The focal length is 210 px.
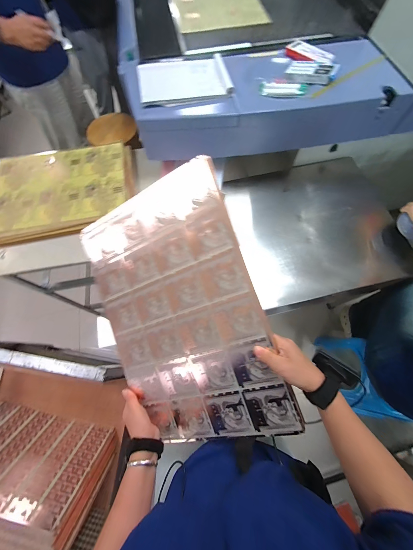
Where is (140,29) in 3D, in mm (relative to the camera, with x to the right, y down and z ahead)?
(-278, -1030, 879)

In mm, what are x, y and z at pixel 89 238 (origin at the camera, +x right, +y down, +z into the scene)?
(-279, -87, 500)

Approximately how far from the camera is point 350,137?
0.793 m

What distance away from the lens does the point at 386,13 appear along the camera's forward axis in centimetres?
73.5

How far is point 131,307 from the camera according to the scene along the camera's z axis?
46.8 centimetres

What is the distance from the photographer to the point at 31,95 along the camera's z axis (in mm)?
898

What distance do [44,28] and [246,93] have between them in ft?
2.410

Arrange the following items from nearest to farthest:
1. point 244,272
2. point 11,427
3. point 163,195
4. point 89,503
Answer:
point 244,272 < point 163,195 < point 89,503 < point 11,427

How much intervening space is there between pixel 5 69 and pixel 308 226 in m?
1.362

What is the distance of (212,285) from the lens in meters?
0.397

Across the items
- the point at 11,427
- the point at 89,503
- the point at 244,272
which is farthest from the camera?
the point at 11,427

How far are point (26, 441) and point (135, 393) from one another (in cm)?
67.3

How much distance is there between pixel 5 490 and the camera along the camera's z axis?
636 millimetres

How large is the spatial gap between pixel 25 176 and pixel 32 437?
99.3 cm

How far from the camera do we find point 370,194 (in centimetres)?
115.7

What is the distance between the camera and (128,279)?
0.466 m

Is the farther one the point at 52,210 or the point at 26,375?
the point at 26,375

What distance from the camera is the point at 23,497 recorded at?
63.0 cm

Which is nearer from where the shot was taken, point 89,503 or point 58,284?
point 89,503

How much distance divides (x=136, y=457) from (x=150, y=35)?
1408 mm

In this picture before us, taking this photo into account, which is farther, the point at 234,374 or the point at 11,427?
the point at 11,427

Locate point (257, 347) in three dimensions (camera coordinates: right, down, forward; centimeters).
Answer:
(8.9, 12.7, 36.7)

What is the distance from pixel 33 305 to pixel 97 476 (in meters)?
1.257
